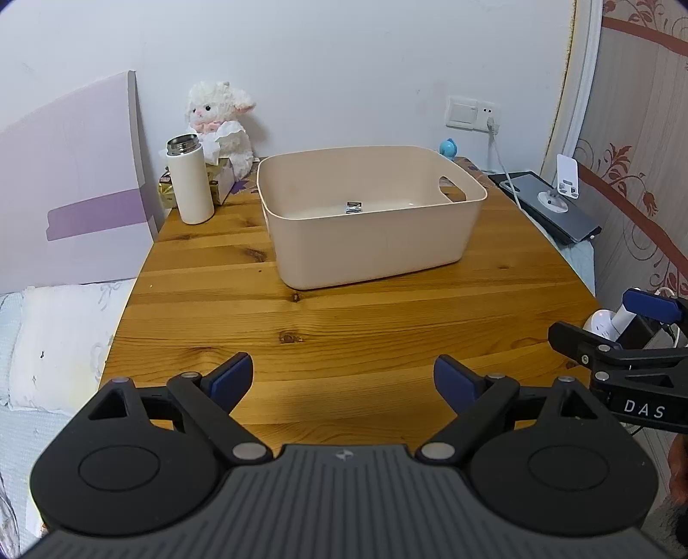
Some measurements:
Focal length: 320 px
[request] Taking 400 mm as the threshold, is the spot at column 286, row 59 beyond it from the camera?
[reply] Yes
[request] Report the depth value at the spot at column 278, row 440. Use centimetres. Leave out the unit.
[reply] 27.2
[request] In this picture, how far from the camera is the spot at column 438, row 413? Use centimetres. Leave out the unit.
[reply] 29.7
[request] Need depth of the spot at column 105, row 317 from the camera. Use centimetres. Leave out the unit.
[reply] 66.4
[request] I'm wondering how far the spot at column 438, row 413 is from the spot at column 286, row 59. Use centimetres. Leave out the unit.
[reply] 74.2
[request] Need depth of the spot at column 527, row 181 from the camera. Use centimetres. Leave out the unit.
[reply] 82.2
